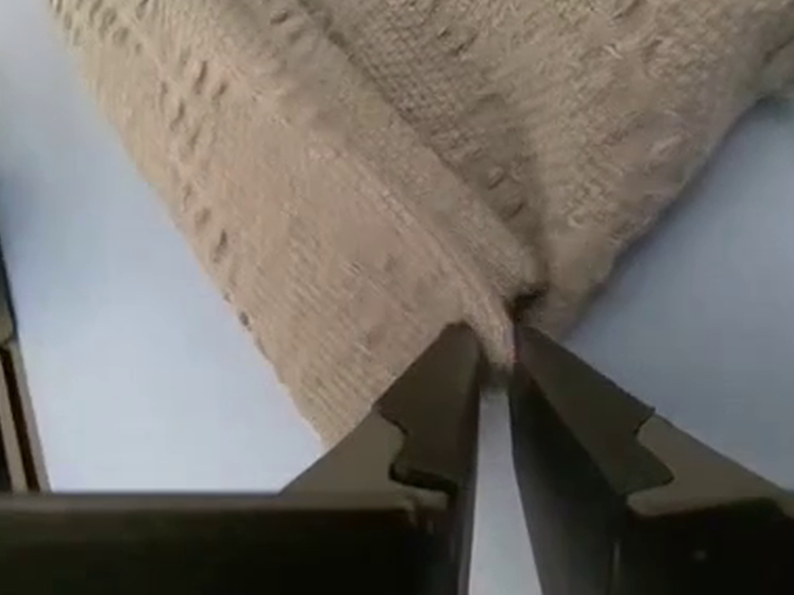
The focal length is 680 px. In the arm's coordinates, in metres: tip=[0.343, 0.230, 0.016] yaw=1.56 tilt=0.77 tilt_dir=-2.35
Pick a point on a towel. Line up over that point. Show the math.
Towel: at (380, 49)
Going straight down, the gripper lands at: (549, 352)
Gap right in the image ≈ -0.027 m
Gap up in the image ≈ 0.062 m
Image right, in the arm's axes = (cos(yaw), sin(yaw)) = (cos(1.56), sin(1.56)) = (0.011, 1.000)
Image up, in the arm's axes = (-sin(yaw), cos(yaw)) = (-1.000, 0.011)
Move = gap right × image right + gap up × image up = -0.027 × (0.011, 1.000) + 0.062 × (-1.000, 0.011) = (-0.062, -0.026) m
New position = tip + move = (0.343, 0.230) + (-0.062, -0.026) = (0.281, 0.204) m
Length of the move = √((-0.062)² + (-0.026)²) = 0.067 m
Lined up before moving (within 0.02 m)? 0.067 ≥ 0.02, so no
